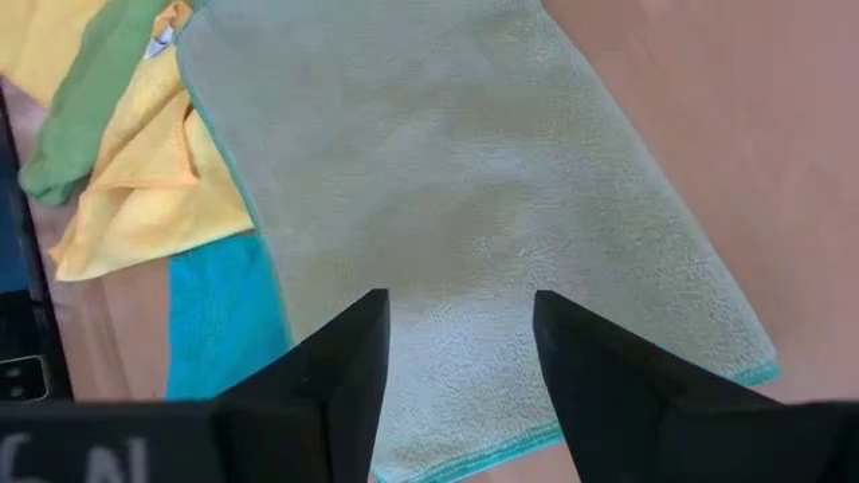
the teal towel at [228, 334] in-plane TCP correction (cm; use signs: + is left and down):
(15, 11)
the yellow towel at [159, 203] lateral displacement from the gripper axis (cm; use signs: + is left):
21
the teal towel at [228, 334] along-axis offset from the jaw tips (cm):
16
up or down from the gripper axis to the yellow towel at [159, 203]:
down
